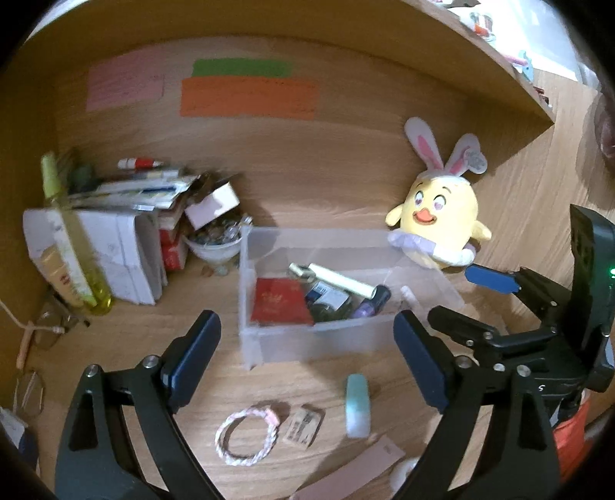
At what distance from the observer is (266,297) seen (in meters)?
0.25

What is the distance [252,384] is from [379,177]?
39.8 centimetres

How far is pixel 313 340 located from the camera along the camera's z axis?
208 mm

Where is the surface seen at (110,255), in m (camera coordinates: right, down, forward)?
(-0.232, 0.008, 0.208)

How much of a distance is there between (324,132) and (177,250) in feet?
0.94

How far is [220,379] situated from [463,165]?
0.49 meters

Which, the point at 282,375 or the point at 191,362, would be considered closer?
the point at 191,362

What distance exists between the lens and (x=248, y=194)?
1.249ft

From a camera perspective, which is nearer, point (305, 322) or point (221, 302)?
point (305, 322)

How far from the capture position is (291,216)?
0.43m

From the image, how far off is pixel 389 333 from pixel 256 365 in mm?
148

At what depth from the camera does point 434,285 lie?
0.29 m

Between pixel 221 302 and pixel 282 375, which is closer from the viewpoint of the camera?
pixel 282 375

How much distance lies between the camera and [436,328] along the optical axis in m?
0.14

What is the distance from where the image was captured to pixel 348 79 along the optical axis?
30.0 centimetres

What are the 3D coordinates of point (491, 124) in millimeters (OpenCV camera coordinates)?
(352, -237, 299)

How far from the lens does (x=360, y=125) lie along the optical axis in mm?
353

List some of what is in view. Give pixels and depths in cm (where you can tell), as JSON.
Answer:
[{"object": "clear plastic bin", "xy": [307, 342]}, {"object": "red booklet", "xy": [280, 304], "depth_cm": 23.9}, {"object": "small wooden stamp", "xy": [303, 425], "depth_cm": 17.2}, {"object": "pink card", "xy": [353, 473]}, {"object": "mint tube", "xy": [357, 406], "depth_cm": 19.0}, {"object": "pink-white braided bracelet", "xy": [246, 435]}]
